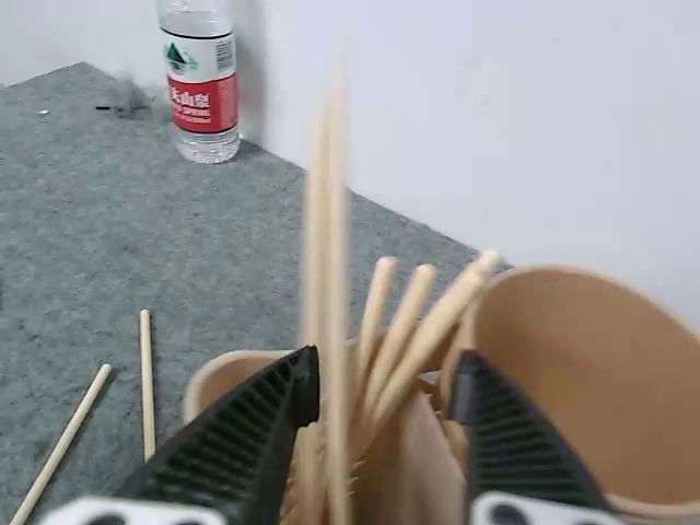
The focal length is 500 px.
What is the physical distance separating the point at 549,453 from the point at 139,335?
1.057ft

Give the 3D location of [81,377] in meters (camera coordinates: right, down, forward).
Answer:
(-0.173, 0.076, 0.330)

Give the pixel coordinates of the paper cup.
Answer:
(580, 373)

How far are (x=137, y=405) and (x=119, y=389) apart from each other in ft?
0.059

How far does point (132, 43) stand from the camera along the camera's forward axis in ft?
1.860

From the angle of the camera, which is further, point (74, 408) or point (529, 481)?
point (74, 408)

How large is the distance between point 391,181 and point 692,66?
0.801 feet

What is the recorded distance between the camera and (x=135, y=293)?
382 millimetres

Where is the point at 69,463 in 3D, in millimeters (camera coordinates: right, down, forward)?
(-157, 115, 287)

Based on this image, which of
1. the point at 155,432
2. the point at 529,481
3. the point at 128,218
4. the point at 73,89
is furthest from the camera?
the point at 73,89

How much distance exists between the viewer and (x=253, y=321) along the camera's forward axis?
0.371 m

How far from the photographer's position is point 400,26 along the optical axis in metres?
0.388

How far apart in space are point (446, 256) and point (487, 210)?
0.053 m

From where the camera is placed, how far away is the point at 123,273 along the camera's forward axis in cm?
39.4

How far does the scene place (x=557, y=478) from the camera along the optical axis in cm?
8.4

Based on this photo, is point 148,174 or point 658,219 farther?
point 148,174

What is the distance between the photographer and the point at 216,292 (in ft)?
1.269

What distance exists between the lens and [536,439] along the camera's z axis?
94 mm
